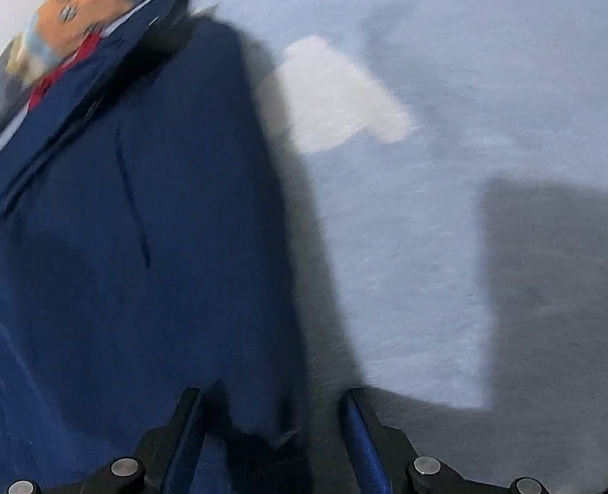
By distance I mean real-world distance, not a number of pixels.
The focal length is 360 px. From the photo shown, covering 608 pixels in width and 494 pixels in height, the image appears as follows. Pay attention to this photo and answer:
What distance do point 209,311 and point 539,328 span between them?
112 millimetres

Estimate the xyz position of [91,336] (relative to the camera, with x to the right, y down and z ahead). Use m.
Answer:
(-0.102, 0.040, 0.149)

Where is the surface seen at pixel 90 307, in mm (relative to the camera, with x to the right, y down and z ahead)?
(-106, 28, 157)

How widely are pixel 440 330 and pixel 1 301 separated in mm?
276

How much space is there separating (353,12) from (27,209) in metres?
0.287

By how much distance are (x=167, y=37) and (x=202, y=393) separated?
0.259 metres

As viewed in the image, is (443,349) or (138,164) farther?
(138,164)

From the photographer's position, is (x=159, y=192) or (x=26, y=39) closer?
(x=159, y=192)

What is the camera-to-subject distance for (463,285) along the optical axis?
0.357 feet

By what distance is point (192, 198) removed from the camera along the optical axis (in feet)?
0.496

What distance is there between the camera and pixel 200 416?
9.5 centimetres

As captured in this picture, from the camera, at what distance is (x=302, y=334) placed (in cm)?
11.9

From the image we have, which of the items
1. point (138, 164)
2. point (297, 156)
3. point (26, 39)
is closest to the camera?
point (297, 156)

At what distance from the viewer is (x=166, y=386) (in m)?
0.120

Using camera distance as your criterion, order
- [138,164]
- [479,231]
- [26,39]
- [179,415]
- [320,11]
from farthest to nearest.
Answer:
[26,39]
[320,11]
[138,164]
[479,231]
[179,415]

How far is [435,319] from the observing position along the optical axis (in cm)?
10.7

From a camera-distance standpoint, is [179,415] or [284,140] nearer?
[179,415]

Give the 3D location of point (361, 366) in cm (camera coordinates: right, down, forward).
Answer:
(1.9, 3.7, 10.9)

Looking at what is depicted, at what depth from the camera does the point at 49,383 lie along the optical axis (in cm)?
14.4

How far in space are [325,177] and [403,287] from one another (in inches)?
2.13

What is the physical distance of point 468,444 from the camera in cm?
8.8

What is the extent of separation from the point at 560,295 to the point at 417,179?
0.065 m

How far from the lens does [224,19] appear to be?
0.859 ft
